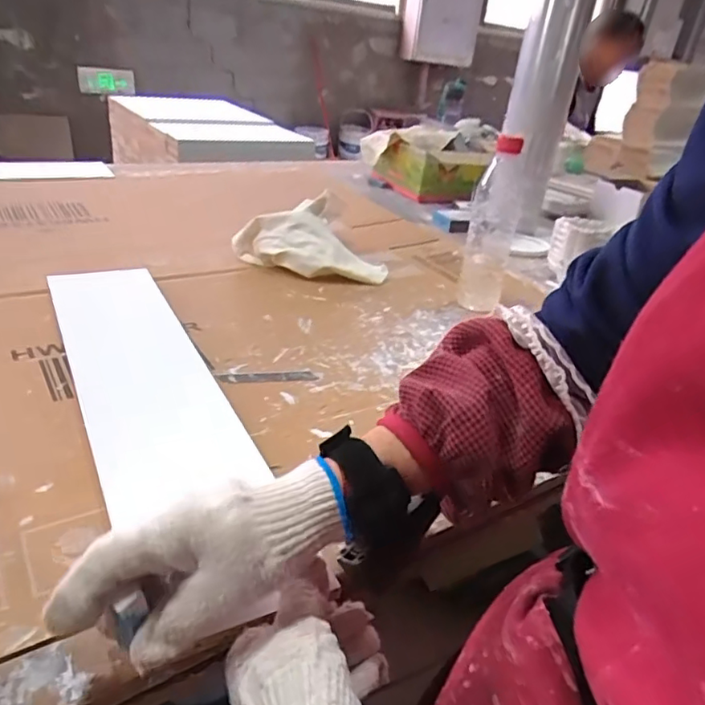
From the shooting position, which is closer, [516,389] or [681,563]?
[681,563]

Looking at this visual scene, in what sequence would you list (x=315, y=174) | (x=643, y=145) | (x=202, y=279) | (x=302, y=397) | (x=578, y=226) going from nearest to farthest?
1. (x=302, y=397)
2. (x=202, y=279)
3. (x=578, y=226)
4. (x=315, y=174)
5. (x=643, y=145)

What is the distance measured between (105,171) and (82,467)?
93.4 cm

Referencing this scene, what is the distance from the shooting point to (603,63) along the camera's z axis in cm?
233.1

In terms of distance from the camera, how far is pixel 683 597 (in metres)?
0.140

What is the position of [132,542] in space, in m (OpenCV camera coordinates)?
(-0.107, 0.092, 0.273)

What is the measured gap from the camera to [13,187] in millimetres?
1082

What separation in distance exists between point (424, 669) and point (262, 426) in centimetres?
72.0

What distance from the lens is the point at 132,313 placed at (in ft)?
2.128

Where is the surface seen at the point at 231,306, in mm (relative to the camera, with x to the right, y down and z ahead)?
(-155, -58, 739)

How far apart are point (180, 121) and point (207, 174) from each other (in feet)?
4.065

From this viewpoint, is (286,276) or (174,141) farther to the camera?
(174,141)

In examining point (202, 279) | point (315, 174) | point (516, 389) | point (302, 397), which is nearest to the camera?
point (516, 389)

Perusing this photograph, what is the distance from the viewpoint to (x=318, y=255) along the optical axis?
835mm

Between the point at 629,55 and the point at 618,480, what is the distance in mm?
2701

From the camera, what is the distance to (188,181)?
4.207 feet

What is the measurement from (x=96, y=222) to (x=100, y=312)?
0.390m

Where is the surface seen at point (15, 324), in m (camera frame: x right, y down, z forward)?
(-0.363, -0.029, 0.619)

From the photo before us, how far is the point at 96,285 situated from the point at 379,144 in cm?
91.2

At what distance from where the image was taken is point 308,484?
308mm

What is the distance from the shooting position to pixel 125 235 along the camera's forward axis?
1.069 m

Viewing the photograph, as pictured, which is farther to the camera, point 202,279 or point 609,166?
point 609,166

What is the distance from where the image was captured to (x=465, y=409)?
1.022 ft
